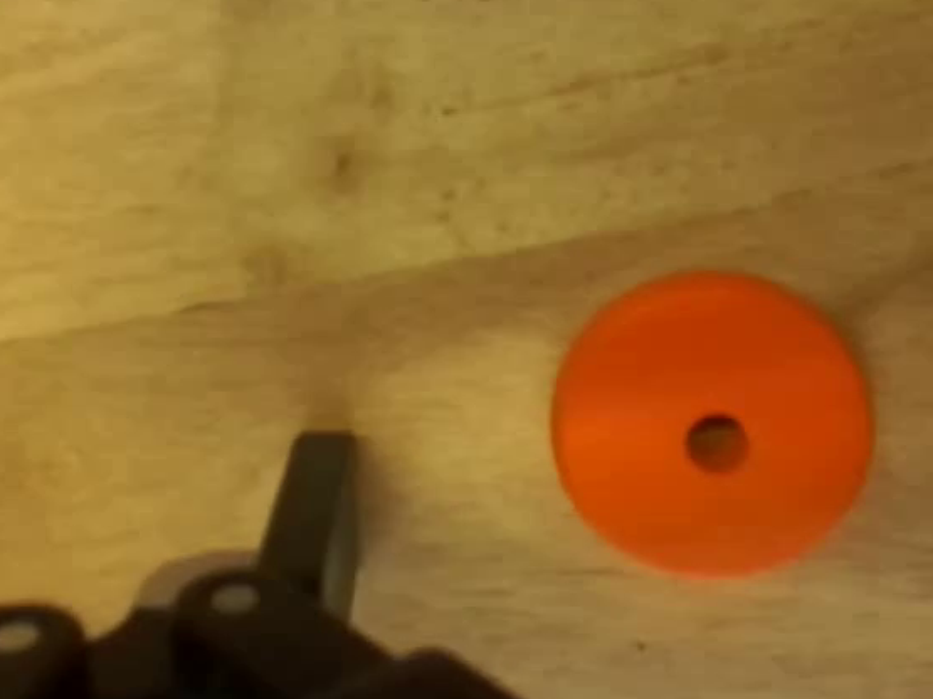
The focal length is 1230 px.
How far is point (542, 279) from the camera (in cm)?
14.9
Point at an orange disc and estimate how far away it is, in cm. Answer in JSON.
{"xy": [659, 392], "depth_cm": 14.0}
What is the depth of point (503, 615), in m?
0.16
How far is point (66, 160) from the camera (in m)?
0.15
